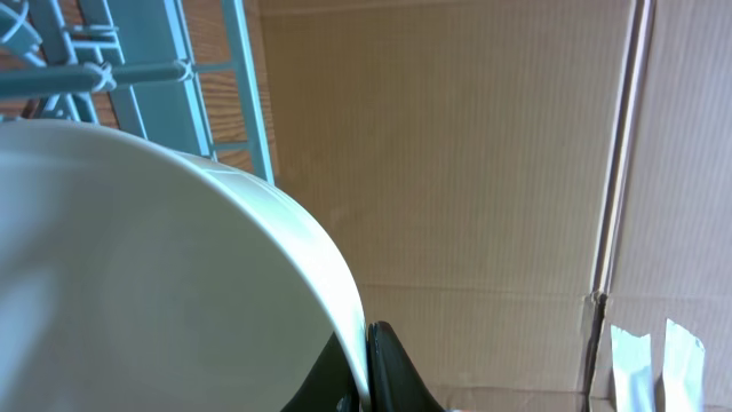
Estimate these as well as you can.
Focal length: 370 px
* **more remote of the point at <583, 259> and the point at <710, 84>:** The point at <583, 259>.
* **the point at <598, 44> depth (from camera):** 39.9 cm.
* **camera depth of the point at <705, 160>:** 41.0 cm.
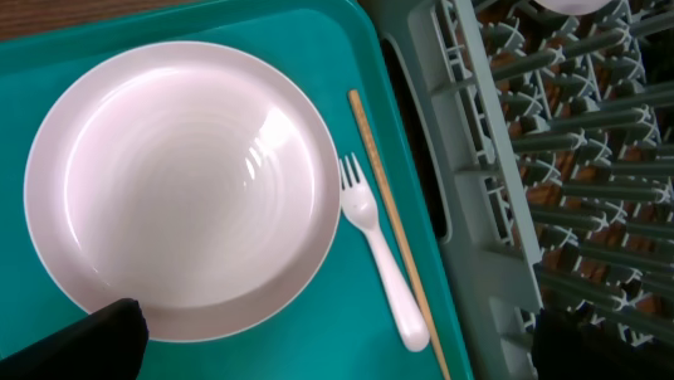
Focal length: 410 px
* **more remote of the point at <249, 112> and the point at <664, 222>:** The point at <664, 222>.
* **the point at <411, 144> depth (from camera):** 29.5 cm.
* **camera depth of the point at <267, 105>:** 27.2 cm.
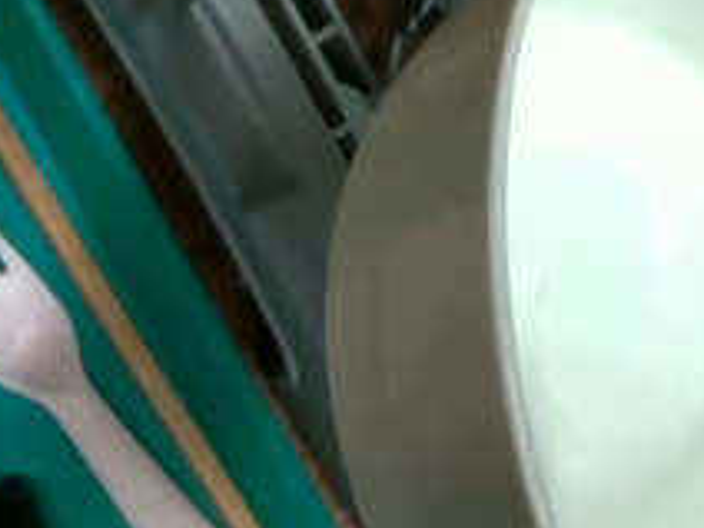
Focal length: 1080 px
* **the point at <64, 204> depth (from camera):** 29.5 cm.
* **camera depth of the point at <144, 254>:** 29.5 cm.
